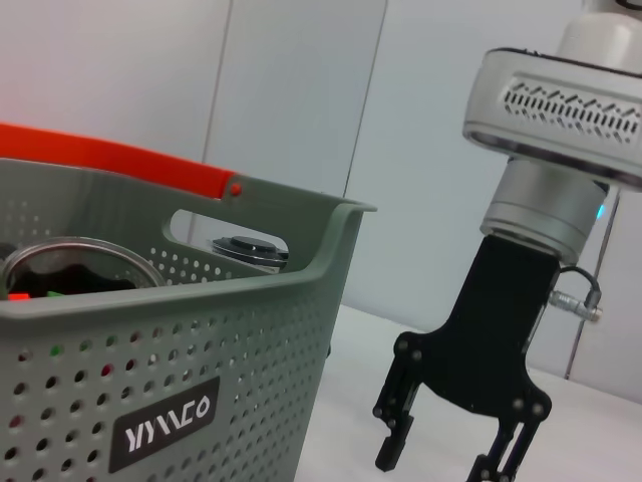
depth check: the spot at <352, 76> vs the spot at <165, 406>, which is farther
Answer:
spot at <352, 76>
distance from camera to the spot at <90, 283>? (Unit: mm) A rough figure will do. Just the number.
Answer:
325
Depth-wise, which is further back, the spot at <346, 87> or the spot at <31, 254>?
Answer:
spot at <346, 87>
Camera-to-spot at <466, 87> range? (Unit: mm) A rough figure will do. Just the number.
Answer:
923
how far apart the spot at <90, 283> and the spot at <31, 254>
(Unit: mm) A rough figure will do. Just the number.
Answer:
38
